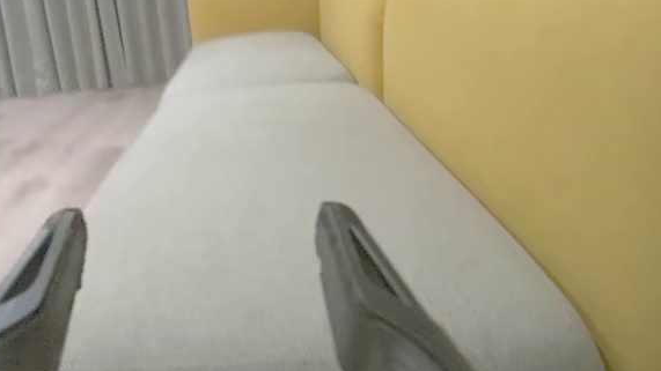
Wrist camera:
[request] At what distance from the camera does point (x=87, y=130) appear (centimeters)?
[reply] 248.4 cm.
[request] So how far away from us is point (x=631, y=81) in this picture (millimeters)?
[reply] 545 mm.
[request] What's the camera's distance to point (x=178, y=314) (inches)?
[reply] 20.5 in.
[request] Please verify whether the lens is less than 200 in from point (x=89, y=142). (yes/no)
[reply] Yes.
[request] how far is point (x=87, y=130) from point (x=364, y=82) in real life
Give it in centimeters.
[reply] 148.5 cm.
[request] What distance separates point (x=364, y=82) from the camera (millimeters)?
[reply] 1610 mm.
